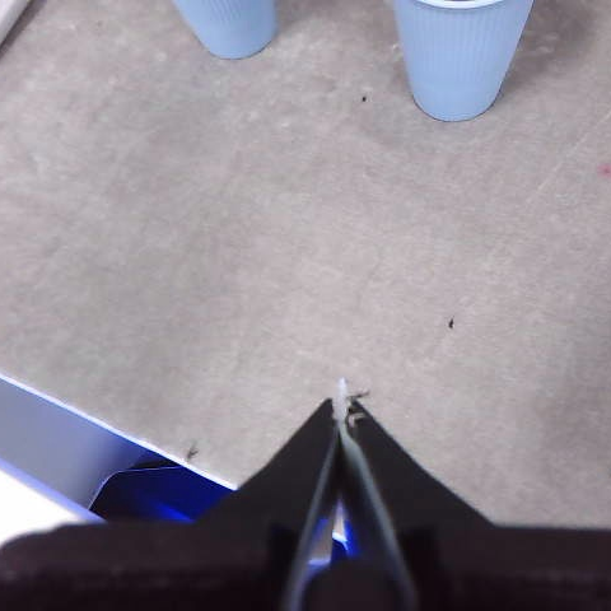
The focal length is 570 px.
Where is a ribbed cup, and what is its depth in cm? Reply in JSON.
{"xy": [234, 28], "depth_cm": 37.7}
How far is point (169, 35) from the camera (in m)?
0.421
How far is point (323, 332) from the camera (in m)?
0.338
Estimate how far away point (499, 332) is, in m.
0.325
